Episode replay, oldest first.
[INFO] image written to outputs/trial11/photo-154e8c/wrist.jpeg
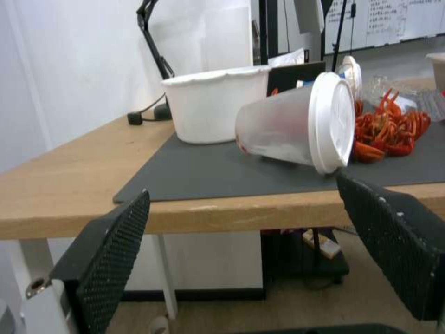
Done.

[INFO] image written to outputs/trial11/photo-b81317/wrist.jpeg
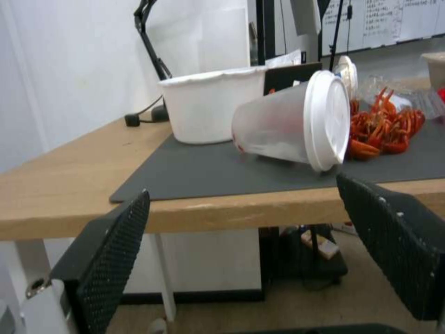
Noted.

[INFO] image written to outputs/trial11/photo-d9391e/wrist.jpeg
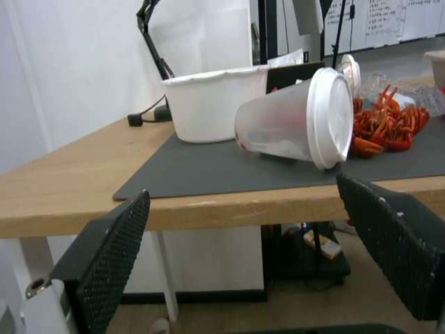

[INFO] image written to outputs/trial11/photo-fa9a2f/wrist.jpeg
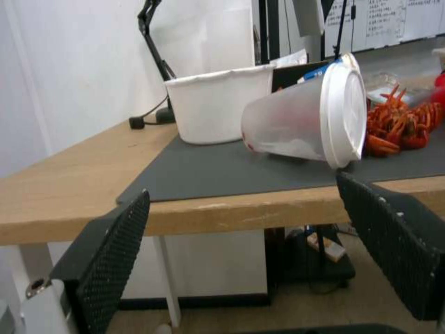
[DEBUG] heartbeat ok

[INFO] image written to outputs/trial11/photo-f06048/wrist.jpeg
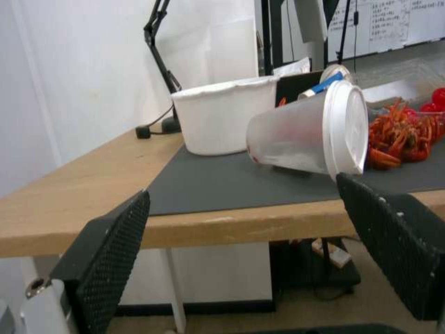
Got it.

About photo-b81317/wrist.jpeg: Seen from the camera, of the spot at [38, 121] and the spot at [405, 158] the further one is the spot at [38, 121].
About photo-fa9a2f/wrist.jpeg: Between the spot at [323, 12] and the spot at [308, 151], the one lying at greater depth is the spot at [323, 12].
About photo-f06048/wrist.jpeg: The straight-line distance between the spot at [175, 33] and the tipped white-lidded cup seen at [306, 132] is 69.3 cm.
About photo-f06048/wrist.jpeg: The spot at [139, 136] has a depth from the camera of 67.6 cm.
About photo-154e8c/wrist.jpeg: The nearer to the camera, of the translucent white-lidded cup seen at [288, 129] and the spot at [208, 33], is the translucent white-lidded cup seen at [288, 129].
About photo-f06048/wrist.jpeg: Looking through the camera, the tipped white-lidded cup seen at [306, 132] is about 25.7 cm away.
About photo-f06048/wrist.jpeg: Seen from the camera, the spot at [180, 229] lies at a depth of 25.8 cm.
